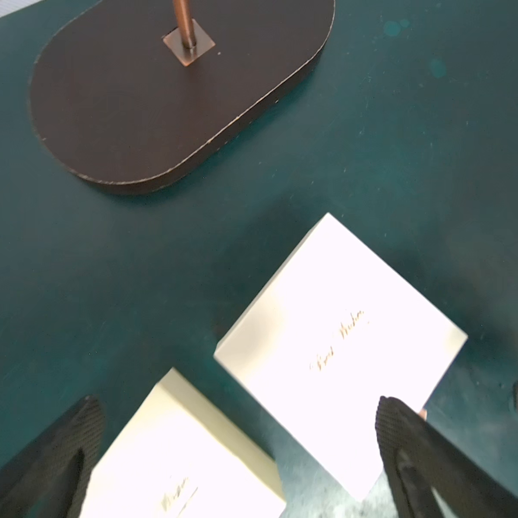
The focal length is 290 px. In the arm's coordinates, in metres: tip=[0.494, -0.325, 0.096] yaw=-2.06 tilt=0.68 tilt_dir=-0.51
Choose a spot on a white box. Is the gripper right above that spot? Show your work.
White box: pixel (338, 339)
Where the gripper would land: (240, 386)
Error right in the picture ≈ 0.048 m
Error up in the picture ≈ 0.020 m
Picture right, in the arm's axes = (cos(yaw), sin(yaw)) = (cos(-2.06), sin(-2.06)) = (-0.470, -0.883)
Picture up, in the arm's axes = (-sin(yaw), cos(yaw)) = (0.883, -0.470)
Move = error right × picture right + error up × picture up = 0.048 × (-0.470, -0.883) + 0.020 × (0.883, -0.470) = (-0.005, -0.052) m
Target = tip + move = (0.494, -0.325) + (-0.005, -0.052) = (0.489, -0.377) m
Distance to move = √((-0.005)² + (-0.052)²) = 0.052 m
Lined up (within 0.02 m)? 0.052 ≥ 0.02, so no
